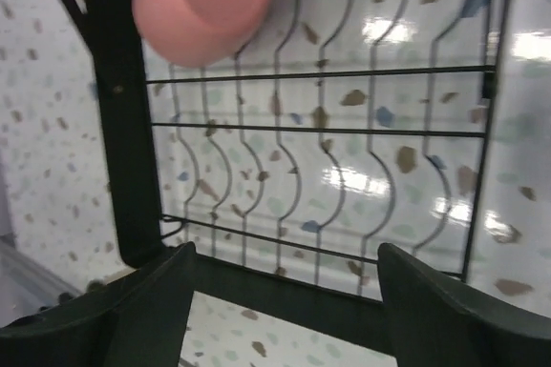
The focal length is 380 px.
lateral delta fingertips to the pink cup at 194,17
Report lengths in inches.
left: 2.2 in

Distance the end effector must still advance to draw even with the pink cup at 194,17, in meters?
0.146 m

